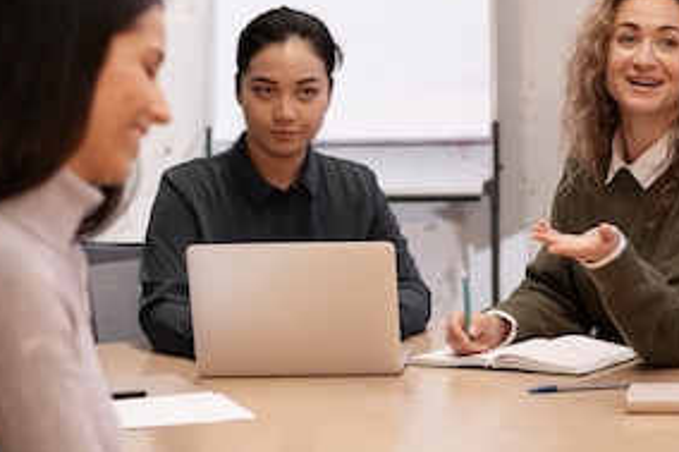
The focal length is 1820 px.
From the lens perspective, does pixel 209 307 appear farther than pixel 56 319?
Yes

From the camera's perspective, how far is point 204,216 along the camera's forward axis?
3.36 metres

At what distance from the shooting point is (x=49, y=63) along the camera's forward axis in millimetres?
1714

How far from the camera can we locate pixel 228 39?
440cm

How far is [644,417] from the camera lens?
2485 millimetres

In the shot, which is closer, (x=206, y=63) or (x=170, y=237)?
(x=170, y=237)

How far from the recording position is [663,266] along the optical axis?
9.90ft

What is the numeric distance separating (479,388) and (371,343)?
21 centimetres

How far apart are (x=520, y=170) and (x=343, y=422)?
84.5 inches

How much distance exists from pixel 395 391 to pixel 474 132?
5.50 ft

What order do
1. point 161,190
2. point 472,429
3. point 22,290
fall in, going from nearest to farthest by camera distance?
point 22,290
point 472,429
point 161,190

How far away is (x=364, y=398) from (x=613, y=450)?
53 cm

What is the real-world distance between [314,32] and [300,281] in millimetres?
740

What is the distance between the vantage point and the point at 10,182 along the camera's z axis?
173 centimetres

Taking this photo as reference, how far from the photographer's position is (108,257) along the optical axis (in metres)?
3.52

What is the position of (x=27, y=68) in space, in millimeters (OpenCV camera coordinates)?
(-288, -146, 1711)

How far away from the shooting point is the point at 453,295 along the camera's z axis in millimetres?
4702

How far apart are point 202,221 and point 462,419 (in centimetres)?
98

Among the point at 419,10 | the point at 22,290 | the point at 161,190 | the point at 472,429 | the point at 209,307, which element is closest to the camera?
the point at 22,290

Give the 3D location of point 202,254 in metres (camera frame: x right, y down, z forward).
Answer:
(-0.21, 0.04, 2.84)

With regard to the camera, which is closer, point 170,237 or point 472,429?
point 472,429

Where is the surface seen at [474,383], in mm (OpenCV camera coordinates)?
(207, 243, 2791)

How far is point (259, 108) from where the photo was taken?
339 cm
